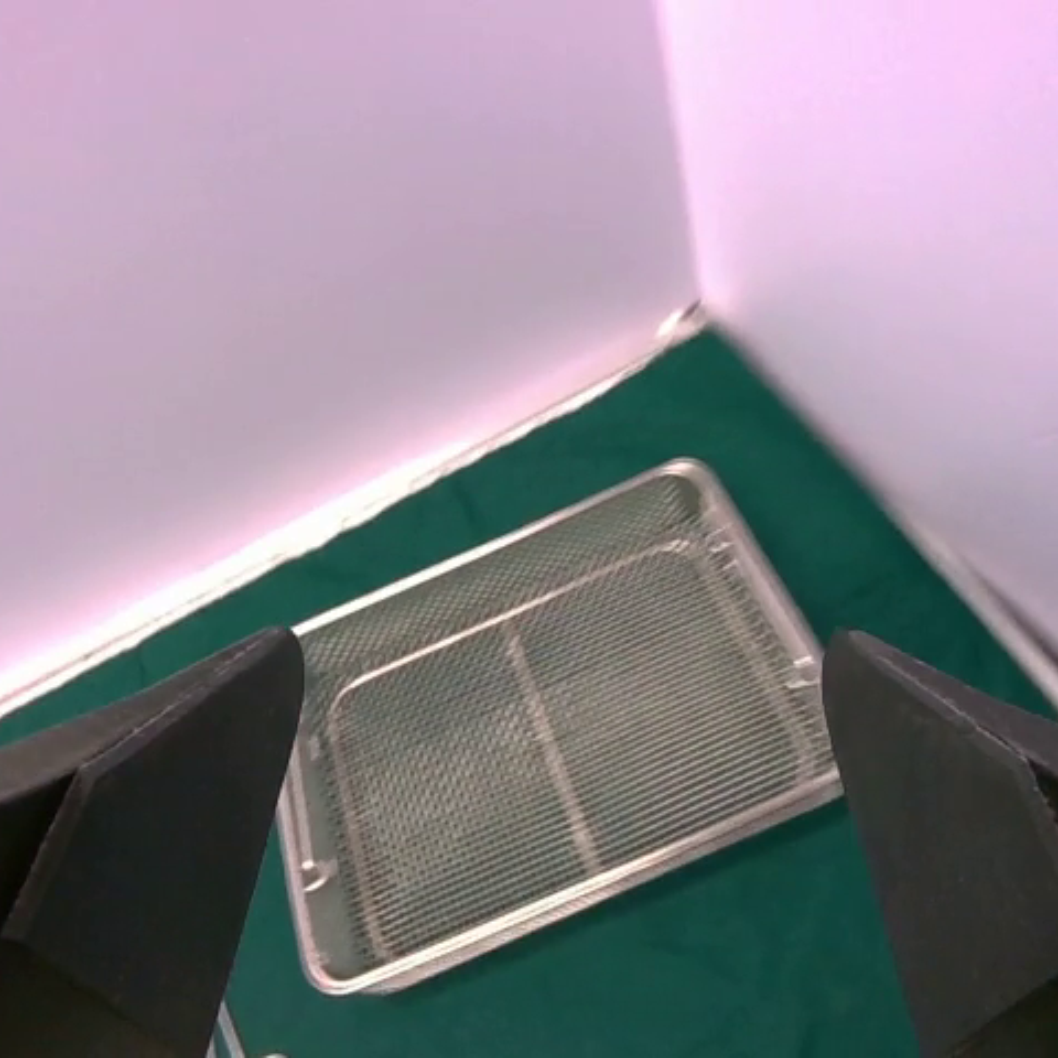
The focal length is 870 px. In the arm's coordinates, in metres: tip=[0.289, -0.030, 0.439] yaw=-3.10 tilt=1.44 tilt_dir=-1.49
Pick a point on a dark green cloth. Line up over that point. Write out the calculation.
Dark green cloth: at (750, 953)
Where the gripper would land: (744, 947)
Offset right in the image ≈ 0.003 m
Offset up in the image ≈ -0.004 m
Image right, in the arm's axes = (cos(yaw), sin(yaw)) = (cos(-3.10), sin(-3.10)) = (-0.999, -0.042)
Image up, in the arm's axes = (-sin(yaw), cos(yaw)) = (0.042, -0.999)
Move = offset right * image right + offset up * image up = 0.003 * (-0.999, -0.042) + (-0.004) * (0.042, -0.999) = (-0.003, 0.004) m
Goal = tip + move = (0.289, -0.030) + (-0.003, 0.004) = (0.286, -0.026) m
Distance to move = sqrt((-0.003)^2 + 0.004^2) = 0.005 m
Lined up before moving (within 0.02 m)? 0.005 < 0.02, so yes
